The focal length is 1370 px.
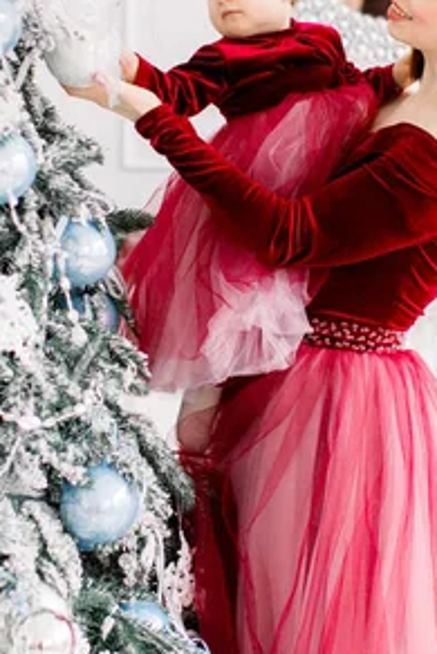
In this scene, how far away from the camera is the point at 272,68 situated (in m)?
1.79

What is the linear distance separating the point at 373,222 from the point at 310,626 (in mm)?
519

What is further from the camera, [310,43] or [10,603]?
[310,43]

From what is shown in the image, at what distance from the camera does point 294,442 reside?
5.88 feet

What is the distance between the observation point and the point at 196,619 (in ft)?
5.92

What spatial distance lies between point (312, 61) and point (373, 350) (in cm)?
39

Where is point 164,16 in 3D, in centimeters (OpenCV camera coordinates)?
(-12, -71, 310)

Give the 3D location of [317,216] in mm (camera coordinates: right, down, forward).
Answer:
(120, -136, 1668)

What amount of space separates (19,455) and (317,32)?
757 mm

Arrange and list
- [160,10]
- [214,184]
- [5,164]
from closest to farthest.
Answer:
[5,164], [214,184], [160,10]

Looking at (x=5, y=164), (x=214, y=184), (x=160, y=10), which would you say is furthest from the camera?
(x=160, y=10)

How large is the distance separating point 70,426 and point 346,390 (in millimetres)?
445

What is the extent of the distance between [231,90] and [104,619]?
712mm

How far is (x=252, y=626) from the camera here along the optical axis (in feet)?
5.88

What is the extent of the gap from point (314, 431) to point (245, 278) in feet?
0.74

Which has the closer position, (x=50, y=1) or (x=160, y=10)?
(x=50, y=1)

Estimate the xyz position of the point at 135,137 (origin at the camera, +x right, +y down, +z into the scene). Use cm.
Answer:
(-19, -43, 313)

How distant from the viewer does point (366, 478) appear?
1.78 meters

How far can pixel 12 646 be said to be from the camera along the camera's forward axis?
4.53 feet

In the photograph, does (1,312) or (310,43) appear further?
(310,43)

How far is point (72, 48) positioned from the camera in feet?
4.91

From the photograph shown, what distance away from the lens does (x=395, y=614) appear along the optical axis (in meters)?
1.76

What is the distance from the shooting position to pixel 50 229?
4.81 feet
